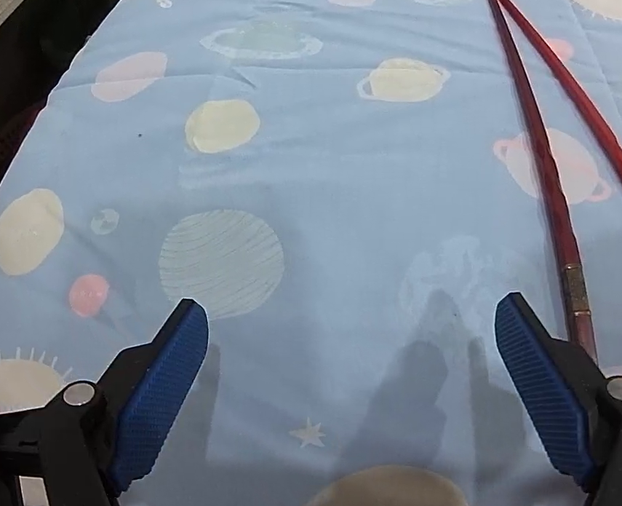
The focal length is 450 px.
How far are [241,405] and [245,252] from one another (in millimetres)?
56

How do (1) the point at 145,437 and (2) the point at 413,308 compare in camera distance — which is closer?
(1) the point at 145,437

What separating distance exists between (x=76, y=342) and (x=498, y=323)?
14.7 centimetres

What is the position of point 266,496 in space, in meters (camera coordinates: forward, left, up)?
(0.122, 0.015, -0.075)

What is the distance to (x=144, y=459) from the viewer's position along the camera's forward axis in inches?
3.10

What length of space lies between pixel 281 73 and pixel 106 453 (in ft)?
0.618

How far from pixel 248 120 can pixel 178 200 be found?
0.163 ft

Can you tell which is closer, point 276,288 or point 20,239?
point 276,288

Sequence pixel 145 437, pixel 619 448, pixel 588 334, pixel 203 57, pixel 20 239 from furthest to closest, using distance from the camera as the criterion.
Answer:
pixel 203 57, pixel 20 239, pixel 588 334, pixel 145 437, pixel 619 448

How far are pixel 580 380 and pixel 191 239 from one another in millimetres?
140

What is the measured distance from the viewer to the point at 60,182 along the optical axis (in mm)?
194

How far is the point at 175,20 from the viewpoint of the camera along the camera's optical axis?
25.0 centimetres

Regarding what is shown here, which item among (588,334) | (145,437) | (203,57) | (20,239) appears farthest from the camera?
(203,57)

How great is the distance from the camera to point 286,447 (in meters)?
0.129

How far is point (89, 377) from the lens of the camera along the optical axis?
0.147 metres

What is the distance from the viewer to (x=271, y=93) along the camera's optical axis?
0.203 m

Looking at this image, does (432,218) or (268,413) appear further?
(432,218)

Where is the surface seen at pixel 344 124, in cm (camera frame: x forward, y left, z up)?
(18.7, -1.4, 5.6)

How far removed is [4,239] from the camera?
18.2 cm

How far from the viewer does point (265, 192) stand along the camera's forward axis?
0.575ft

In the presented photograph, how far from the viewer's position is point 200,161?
188 millimetres

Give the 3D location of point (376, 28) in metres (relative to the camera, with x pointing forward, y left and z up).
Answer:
(0.219, -0.035, 0.121)

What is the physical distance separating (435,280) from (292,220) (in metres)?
0.057
